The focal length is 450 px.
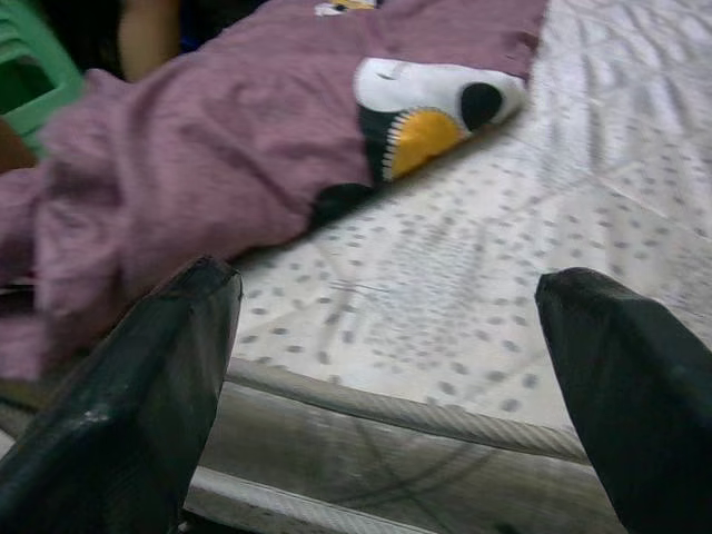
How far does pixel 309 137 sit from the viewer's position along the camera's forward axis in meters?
0.306

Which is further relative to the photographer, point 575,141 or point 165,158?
point 575,141

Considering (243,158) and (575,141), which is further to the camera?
(575,141)

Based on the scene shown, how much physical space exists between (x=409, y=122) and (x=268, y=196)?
11.6cm

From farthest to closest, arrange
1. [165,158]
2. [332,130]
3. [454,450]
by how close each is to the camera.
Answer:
[332,130] > [165,158] > [454,450]

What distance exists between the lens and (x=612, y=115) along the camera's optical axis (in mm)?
403

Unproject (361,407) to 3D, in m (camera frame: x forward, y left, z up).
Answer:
(0.217, -0.003, -0.068)

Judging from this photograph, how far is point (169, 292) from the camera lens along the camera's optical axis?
79 millimetres

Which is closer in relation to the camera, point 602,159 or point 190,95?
point 190,95

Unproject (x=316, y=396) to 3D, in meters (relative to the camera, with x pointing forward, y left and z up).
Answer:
(0.224, 0.019, -0.065)

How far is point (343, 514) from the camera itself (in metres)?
0.239

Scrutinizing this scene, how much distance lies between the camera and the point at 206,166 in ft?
0.888

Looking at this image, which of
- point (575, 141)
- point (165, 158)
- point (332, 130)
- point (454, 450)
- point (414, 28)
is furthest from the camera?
point (414, 28)

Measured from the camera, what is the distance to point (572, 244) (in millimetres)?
289

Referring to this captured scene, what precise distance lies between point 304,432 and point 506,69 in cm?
36.3

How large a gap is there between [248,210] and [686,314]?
25.2cm

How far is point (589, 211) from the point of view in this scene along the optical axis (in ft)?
1.018

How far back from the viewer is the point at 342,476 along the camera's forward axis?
226mm

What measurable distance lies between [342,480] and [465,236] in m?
0.167

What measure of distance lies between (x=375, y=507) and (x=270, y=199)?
187 mm

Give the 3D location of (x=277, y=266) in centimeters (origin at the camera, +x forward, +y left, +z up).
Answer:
(29.6, 5.1, -0.2)

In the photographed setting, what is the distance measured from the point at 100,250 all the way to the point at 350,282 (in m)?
0.136

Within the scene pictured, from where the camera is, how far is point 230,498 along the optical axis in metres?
0.262
